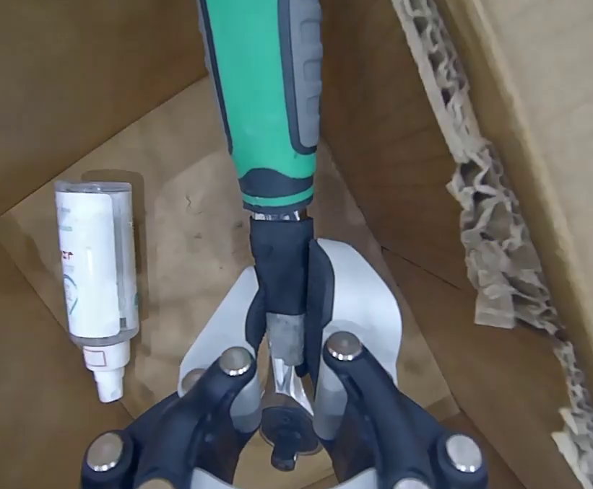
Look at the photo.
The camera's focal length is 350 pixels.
<question>Which is nearer to the camera, would you say: the surface at x=191, y=297 or the surface at x=529, y=210?</question>
<answer>The surface at x=529, y=210</answer>
<question>How far does the surface at x=477, y=170 lie from the point of view of this shot?</question>
<answer>7.1 centimetres</answer>
<question>Which one is less deep in the scene, the surface at x=291, y=294 or the surface at x=36, y=322?</question>
<answer>The surface at x=291, y=294</answer>
<question>For this image, determine the depth of the surface at x=184, y=161.</question>
<answer>21.8 centimetres</answer>
